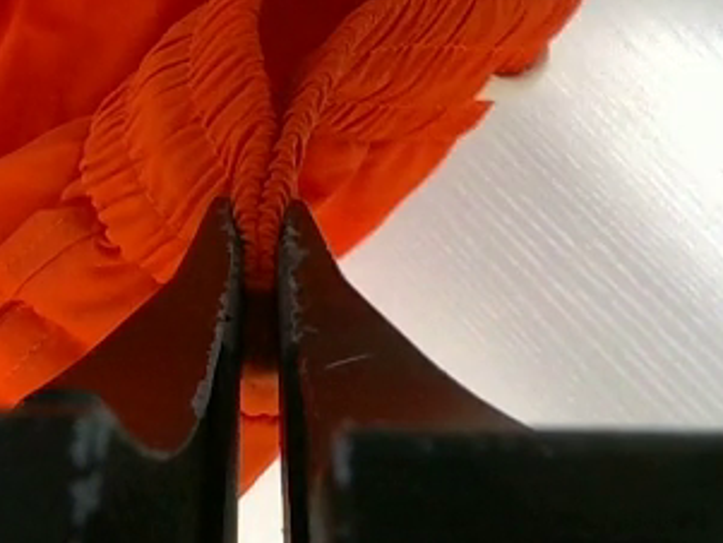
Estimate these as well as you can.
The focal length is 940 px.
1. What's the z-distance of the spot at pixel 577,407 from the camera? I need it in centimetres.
33.0 centimetres.
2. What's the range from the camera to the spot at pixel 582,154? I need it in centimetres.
29.5 centimetres.
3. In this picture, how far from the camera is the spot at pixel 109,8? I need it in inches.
12.4 inches.
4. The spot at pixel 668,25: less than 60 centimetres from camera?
Yes.
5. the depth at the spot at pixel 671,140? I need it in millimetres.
284 millimetres.
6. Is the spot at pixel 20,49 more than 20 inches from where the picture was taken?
No.
